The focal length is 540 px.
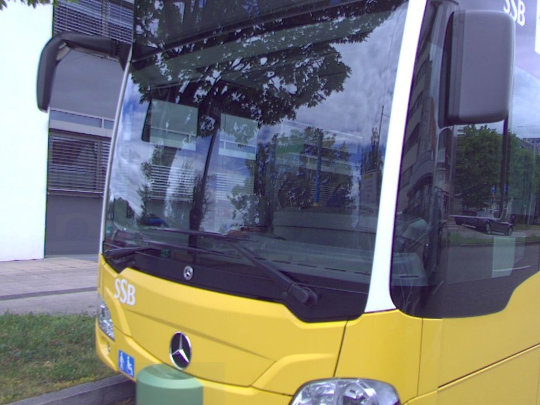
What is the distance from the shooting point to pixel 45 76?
3.62 metres

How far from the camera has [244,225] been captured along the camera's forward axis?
337 cm

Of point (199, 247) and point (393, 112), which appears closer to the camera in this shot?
point (393, 112)

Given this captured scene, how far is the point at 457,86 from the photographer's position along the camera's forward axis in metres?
2.41

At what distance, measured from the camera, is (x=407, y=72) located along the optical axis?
237 cm

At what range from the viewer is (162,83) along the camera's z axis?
3.96 meters

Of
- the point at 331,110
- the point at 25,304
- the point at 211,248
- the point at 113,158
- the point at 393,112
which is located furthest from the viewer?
the point at 25,304

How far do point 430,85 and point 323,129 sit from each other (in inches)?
99.6

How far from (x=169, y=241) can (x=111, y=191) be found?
2.98 ft

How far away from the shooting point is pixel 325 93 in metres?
4.74

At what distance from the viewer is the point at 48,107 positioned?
372 cm

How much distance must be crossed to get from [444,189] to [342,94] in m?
2.86

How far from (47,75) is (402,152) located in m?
2.56

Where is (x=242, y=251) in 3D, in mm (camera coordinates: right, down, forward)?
(-150, 251, 2849)

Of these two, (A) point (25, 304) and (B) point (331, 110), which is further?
(A) point (25, 304)

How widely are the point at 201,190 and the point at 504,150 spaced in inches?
95.3

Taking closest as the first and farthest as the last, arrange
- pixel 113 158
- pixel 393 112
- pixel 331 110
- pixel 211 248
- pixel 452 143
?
pixel 393 112 → pixel 452 143 → pixel 211 248 → pixel 113 158 → pixel 331 110

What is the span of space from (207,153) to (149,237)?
4.67ft

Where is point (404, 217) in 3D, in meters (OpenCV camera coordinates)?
(0.58, 0.06, 2.40)

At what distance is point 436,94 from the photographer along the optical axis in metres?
2.35

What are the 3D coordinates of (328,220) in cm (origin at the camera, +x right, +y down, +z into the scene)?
(60, 19, 563)

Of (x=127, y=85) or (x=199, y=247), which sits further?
(x=127, y=85)

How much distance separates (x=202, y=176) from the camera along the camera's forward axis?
15.3ft
